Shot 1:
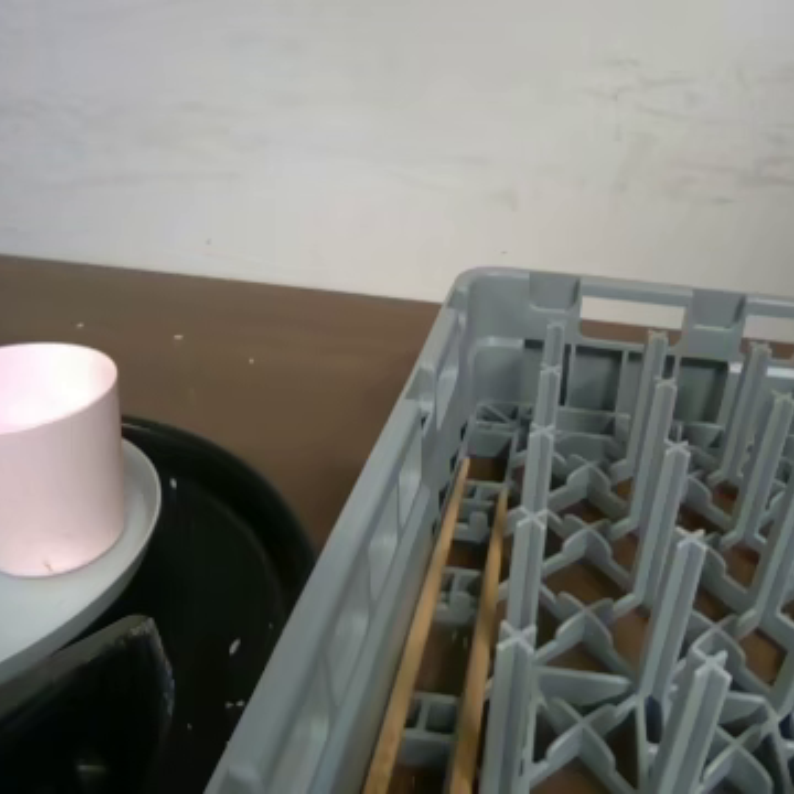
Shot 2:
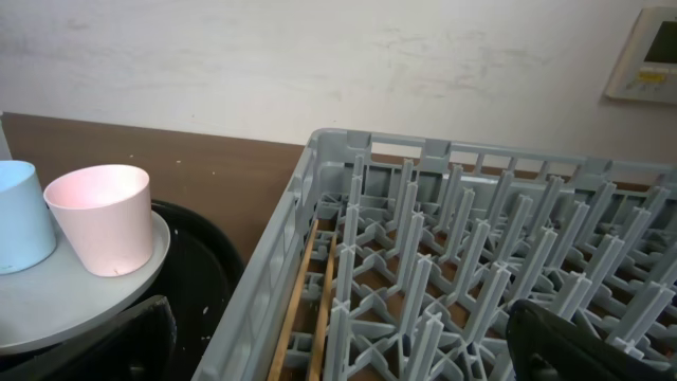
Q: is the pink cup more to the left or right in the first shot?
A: left
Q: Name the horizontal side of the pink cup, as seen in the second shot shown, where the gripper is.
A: right
